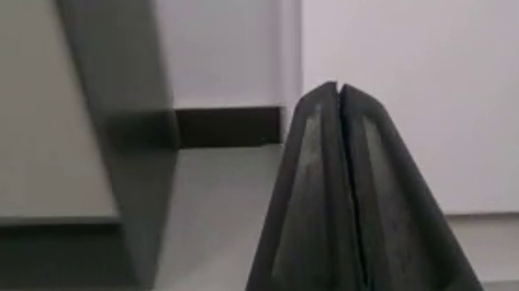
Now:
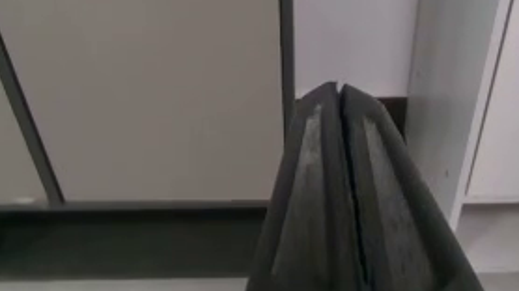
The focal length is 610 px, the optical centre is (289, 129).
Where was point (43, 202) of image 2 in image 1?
out of view
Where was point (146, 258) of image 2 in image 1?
out of view
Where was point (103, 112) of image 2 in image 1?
out of view
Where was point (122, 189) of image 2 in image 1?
out of view
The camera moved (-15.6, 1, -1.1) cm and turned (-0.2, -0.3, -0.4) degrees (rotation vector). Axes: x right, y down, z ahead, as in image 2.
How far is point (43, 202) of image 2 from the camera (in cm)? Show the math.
Match in image 1: out of view, so can't triangulate
Depth by eye ≈ 57.9 cm
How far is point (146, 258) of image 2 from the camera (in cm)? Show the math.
Match in image 1: out of view, so can't triangulate
Depth by eye ≈ 65.4 cm
